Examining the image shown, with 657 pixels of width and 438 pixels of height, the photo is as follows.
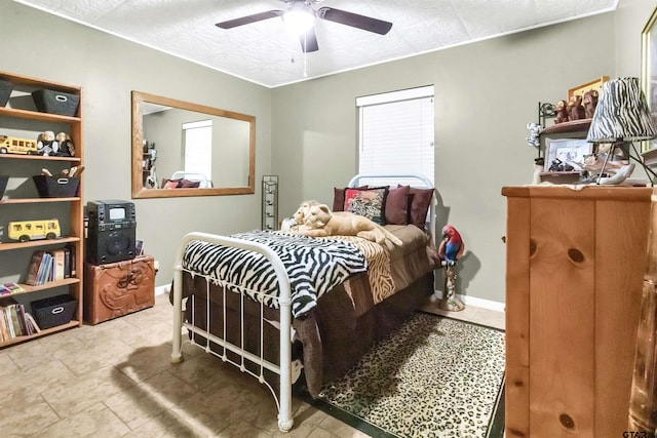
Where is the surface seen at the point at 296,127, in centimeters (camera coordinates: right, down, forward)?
(-42, -119, 434)

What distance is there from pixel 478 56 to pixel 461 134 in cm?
71

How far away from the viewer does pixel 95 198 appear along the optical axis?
296cm

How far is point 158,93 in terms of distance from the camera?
3344 millimetres

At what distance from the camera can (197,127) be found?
3.69 metres

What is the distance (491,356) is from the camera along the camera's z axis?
2209mm

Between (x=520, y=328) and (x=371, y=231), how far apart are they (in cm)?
158

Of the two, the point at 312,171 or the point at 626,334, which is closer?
the point at 626,334

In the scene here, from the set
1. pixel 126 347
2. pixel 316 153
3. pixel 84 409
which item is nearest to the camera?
pixel 84 409

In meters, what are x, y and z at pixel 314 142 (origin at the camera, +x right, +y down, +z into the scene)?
(-0.17, -0.97, 4.18)

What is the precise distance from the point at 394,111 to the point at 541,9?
1476mm

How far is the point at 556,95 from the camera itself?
2750 mm

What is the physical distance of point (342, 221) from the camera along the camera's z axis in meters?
2.43

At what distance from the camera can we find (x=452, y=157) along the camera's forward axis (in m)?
3.27

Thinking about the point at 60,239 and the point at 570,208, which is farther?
the point at 60,239

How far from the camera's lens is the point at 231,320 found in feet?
6.29

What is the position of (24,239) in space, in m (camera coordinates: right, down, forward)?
(-2.23, 0.15, 2.44)

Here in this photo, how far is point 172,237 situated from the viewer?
355 cm

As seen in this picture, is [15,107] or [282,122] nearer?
[15,107]

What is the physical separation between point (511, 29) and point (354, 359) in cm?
298

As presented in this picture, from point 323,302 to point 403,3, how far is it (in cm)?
223

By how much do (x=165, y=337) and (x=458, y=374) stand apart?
6.75 ft

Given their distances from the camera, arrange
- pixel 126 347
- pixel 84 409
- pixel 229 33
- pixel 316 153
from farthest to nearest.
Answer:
pixel 316 153
pixel 229 33
pixel 126 347
pixel 84 409
